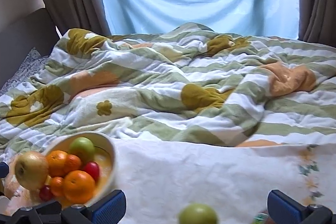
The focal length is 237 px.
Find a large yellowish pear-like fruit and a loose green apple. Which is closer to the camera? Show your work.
Large yellowish pear-like fruit: at (31, 170), depth ≈ 32.3 cm
Loose green apple: at (198, 221), depth ≈ 28.3 cm
Compare the depths: 28.3 < 32.3
Closer to the camera: loose green apple
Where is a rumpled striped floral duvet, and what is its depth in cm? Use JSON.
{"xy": [192, 85], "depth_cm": 79.8}
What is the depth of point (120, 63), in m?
0.930
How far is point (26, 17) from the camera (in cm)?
112.6
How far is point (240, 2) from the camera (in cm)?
124.8
